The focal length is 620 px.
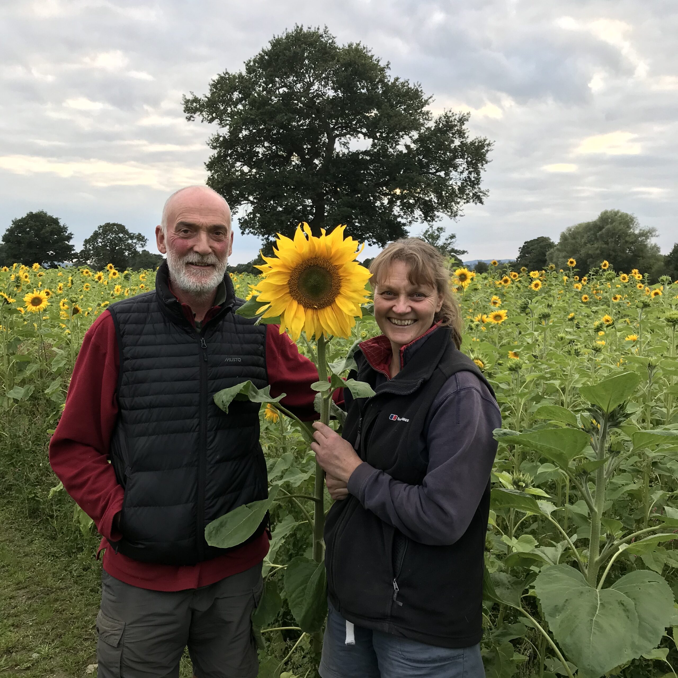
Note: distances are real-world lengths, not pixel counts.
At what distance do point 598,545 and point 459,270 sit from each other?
5.04 metres

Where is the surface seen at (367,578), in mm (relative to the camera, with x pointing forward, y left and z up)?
(1601, -73, -621)

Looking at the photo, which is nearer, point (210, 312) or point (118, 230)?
point (210, 312)

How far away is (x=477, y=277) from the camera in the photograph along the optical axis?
27.1 ft

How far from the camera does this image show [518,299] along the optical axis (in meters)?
7.31

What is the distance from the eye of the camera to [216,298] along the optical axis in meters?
2.21

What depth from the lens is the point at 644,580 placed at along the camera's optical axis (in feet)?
4.53

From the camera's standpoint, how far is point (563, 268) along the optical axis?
10.1 metres

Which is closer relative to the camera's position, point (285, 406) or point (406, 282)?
point (406, 282)

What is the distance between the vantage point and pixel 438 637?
1532 millimetres

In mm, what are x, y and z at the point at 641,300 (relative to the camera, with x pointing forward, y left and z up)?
(4383, -2149, 276)

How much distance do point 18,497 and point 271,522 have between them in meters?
2.52

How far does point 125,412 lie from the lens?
6.66ft

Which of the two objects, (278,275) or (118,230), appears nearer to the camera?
(278,275)

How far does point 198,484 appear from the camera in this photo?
2.01 meters

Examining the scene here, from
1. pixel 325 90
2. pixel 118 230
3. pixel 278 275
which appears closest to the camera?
pixel 278 275

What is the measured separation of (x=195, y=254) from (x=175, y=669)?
57.2 inches

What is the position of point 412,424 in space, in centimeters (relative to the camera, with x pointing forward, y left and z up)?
(158, -19, -22)

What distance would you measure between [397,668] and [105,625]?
3.44 feet

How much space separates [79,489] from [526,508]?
4.60ft

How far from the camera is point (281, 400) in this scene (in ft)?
7.44

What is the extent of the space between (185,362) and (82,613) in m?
2.45

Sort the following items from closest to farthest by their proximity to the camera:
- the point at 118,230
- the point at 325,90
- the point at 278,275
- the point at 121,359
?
the point at 278,275, the point at 121,359, the point at 325,90, the point at 118,230
